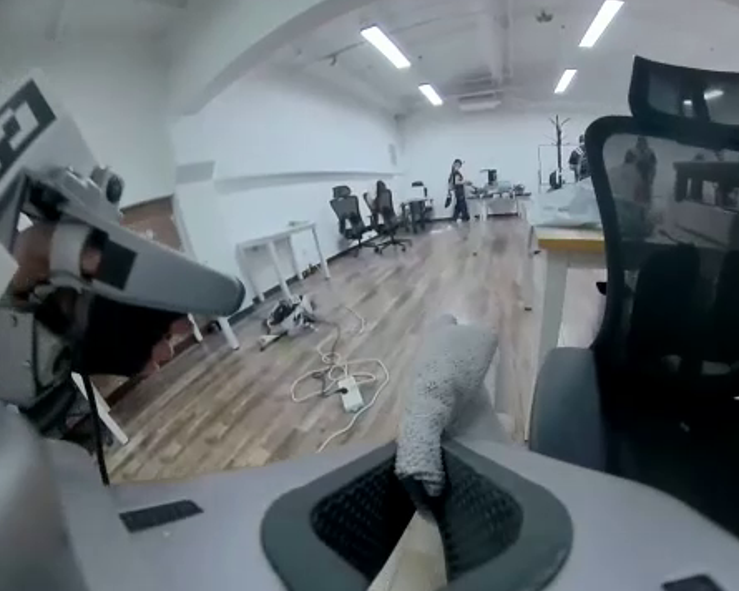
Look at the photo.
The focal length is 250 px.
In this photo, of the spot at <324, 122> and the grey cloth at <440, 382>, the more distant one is the spot at <324, 122>.
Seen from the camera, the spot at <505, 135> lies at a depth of 4.4 m.
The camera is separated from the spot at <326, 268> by 3.4 m.
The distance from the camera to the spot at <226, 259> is 2.7 m.
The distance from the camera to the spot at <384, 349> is 1.6 m.
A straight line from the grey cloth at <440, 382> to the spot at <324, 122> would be 4.6 m long.
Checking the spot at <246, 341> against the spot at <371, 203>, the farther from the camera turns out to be the spot at <371, 203>.
